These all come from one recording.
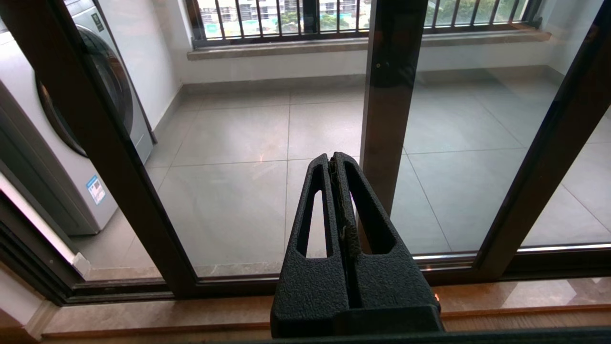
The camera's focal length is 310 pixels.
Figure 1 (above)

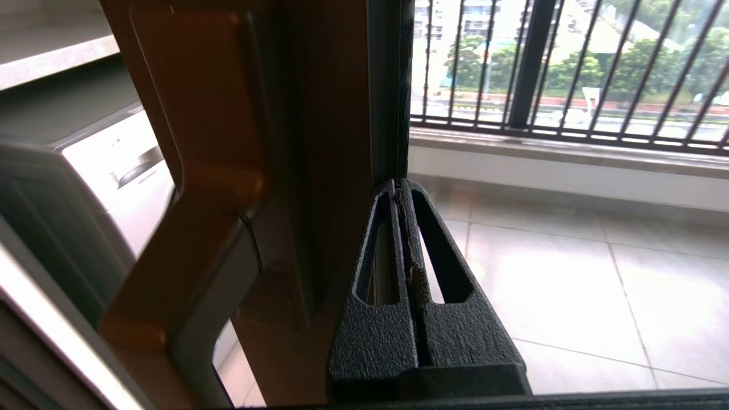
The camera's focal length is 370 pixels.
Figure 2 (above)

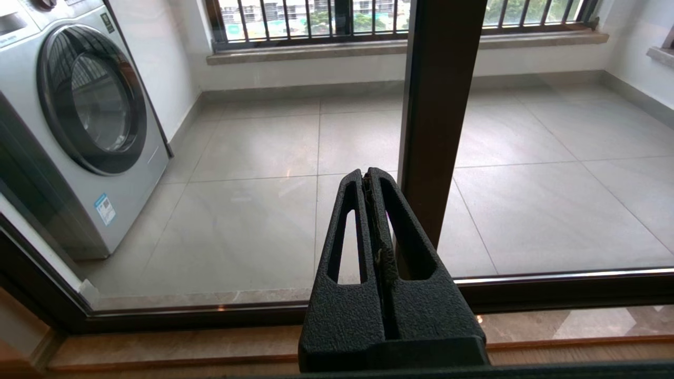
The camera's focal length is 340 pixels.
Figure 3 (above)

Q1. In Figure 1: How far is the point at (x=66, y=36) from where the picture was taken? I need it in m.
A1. 0.42 metres

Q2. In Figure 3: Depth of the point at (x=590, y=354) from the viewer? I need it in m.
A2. 0.73 metres

